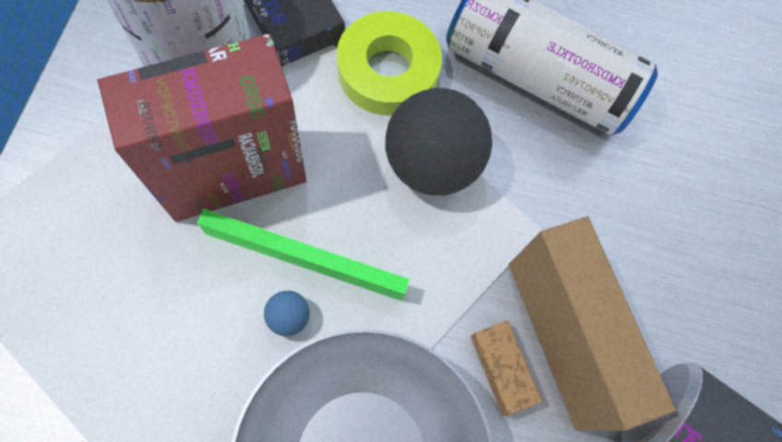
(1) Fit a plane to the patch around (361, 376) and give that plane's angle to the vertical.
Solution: 57°
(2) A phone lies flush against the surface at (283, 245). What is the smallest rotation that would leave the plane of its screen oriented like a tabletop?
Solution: 0°
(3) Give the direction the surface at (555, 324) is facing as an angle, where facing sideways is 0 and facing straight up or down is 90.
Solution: 0°
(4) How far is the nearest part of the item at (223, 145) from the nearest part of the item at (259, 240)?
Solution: 0.6 centimeters
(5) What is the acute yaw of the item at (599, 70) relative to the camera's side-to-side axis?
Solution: 30°
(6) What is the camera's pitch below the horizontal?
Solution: 72°
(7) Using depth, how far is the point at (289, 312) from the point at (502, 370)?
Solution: 12.9 centimeters
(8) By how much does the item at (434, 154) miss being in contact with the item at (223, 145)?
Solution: 5.1 centimeters
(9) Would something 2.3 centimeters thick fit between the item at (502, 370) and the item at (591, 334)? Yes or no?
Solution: no
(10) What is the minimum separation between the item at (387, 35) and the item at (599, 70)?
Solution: 0.6 centimeters
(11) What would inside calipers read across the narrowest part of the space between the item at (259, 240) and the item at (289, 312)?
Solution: 1.8 centimeters
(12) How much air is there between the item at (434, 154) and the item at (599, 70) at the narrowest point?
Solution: 4.0 centimeters
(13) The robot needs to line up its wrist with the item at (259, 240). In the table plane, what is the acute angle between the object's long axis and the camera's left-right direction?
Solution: 18°
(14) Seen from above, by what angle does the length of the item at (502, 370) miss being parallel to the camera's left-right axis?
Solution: 70°
